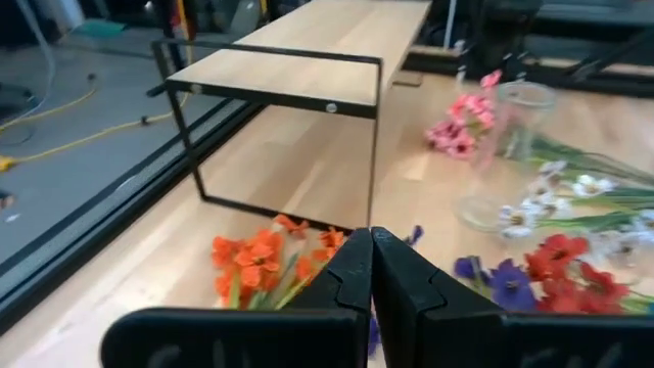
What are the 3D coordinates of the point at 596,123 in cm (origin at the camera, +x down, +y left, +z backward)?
(-10.2, -42.3, -52.0)

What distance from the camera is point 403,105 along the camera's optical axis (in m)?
0.576

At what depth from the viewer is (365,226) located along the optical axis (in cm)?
36.0

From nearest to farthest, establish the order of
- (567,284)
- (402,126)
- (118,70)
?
(567,284) → (402,126) → (118,70)

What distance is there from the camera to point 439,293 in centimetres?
6.3

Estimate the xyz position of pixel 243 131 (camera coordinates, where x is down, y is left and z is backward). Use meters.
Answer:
(-0.088, 0.136, -0.521)

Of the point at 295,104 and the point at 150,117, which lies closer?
the point at 295,104

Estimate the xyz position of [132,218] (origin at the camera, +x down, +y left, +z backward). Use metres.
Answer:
(0.035, 0.222, -0.369)

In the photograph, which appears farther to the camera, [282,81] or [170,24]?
[170,24]

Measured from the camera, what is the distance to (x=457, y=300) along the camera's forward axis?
0.061 m

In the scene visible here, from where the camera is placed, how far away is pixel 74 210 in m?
1.656

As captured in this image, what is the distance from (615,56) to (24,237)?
2188mm

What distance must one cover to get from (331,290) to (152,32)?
4.663 m

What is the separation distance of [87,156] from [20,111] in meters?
1.012

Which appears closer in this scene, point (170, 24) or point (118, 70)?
point (170, 24)

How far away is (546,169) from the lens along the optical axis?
1.282 ft

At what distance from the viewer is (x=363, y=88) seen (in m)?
0.282

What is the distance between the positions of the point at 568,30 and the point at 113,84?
3.225m

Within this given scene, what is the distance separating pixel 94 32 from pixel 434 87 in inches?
191.06

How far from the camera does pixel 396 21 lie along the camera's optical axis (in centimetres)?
44.9

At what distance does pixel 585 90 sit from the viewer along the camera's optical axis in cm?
60.4

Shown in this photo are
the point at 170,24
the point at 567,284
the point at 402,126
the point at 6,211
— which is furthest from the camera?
the point at 170,24

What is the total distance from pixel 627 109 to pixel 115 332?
74.9 centimetres
